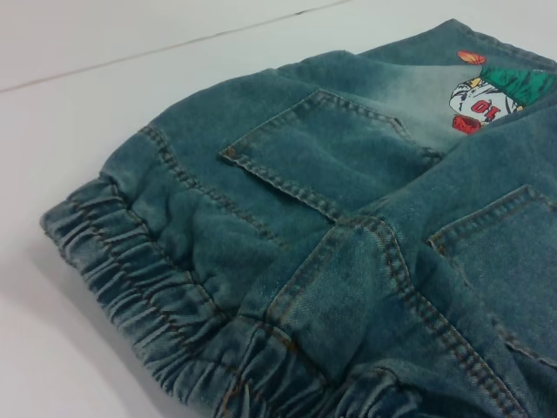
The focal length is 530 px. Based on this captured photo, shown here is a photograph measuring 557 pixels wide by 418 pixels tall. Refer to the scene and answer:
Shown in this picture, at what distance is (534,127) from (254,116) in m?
0.20

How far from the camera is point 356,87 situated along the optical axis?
0.43 metres

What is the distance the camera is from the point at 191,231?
279 millimetres

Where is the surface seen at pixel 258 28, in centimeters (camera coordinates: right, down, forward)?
(-1.4, -18.3, 53.0)

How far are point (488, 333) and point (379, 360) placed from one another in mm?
57

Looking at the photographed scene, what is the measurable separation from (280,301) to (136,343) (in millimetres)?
67

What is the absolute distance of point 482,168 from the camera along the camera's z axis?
1.113ft

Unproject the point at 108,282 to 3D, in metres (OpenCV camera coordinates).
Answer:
(-0.075, 0.032, 0.243)

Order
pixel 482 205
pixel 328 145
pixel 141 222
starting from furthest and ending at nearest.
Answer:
pixel 328 145 → pixel 482 205 → pixel 141 222

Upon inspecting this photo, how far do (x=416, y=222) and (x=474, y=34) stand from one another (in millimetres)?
358

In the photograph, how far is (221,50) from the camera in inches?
18.89

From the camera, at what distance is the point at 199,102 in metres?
0.35

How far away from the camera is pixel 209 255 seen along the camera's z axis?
0.886 ft

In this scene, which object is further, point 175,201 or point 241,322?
point 175,201

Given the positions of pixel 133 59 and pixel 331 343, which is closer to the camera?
pixel 331 343

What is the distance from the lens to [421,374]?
23.4 centimetres

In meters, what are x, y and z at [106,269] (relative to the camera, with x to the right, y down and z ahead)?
(-0.076, 0.027, 0.245)

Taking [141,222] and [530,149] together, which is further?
[530,149]

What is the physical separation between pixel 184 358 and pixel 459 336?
127 mm

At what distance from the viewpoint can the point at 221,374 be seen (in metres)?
0.22

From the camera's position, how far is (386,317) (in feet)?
0.84

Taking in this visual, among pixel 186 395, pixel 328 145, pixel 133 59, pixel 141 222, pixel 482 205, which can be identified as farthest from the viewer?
pixel 133 59

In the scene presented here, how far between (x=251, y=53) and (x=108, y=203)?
26.7cm
